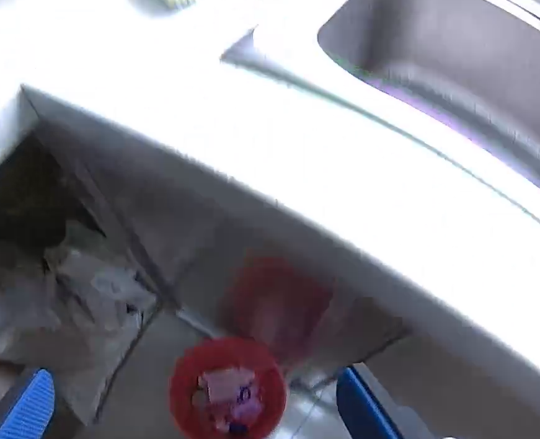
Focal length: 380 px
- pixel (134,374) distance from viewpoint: 0.85 meters
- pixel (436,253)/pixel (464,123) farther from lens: Pixel (464,123)
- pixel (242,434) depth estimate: 0.74 meters
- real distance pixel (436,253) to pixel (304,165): 0.09 meters
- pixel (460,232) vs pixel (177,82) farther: Pixel (177,82)
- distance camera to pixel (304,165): 0.21 meters
